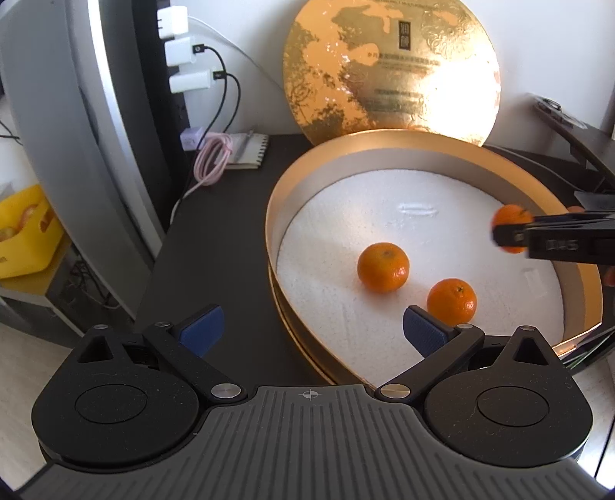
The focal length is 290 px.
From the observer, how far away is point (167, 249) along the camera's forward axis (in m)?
0.33

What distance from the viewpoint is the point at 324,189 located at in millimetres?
371

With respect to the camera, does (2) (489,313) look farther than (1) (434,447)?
Yes

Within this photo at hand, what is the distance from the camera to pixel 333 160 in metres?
0.35

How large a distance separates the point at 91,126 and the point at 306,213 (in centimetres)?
32.4

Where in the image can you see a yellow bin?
[27,231]

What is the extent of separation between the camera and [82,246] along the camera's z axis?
432 mm

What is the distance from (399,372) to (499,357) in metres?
0.16

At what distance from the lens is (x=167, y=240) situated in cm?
33.7

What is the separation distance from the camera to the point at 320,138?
1.359ft

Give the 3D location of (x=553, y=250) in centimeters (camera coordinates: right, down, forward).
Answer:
(14.5, 0.6, 12.7)

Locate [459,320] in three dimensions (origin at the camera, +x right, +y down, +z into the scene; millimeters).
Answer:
(123, 67, 213)

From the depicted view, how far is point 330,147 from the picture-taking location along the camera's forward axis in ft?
1.10

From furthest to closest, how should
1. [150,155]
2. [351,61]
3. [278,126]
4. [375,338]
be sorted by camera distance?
[278,126], [150,155], [351,61], [375,338]

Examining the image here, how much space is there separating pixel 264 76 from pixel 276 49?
0.06 meters

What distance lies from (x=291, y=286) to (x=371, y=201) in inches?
6.20

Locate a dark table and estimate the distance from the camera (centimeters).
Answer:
(215,231), 34.5 centimeters

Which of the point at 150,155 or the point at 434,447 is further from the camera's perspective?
the point at 150,155

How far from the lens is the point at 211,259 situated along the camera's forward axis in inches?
12.36
